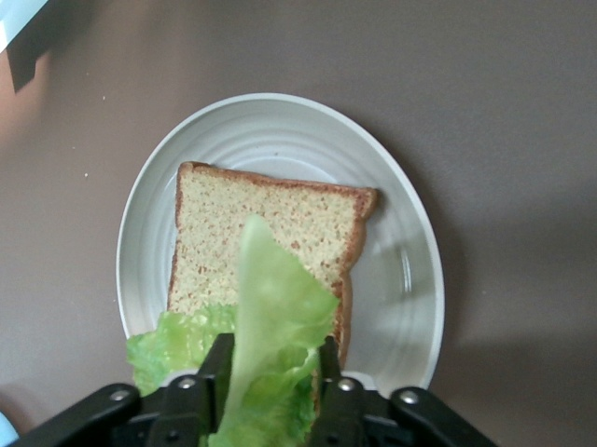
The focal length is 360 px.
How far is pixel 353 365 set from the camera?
18.3cm

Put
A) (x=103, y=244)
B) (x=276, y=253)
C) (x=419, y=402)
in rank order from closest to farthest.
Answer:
(x=419, y=402)
(x=276, y=253)
(x=103, y=244)

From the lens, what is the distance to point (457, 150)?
0.552ft

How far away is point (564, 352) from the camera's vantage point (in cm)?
15.0

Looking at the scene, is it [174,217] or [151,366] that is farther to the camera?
[174,217]

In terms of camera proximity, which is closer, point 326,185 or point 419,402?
point 419,402

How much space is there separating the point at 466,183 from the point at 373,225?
0.047 meters

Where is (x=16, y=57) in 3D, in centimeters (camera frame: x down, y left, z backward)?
(-15.8, 26.7, -33.7)

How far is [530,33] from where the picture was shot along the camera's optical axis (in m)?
0.155

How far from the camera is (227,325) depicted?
0.542 feet

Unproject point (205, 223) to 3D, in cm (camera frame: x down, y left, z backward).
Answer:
(-0.1, 5.6, -21.1)

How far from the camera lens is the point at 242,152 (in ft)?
0.719

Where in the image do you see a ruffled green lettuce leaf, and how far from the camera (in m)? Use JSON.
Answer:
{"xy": [280, 307], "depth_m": 0.139}

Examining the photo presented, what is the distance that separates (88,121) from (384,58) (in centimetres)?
24.1

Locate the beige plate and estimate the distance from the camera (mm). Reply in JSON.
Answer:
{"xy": [411, 279], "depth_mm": 169}

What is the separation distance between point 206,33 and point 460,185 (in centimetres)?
18.6

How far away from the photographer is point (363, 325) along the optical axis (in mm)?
181

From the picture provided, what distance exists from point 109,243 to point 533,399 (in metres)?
0.287

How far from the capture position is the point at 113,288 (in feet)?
0.919
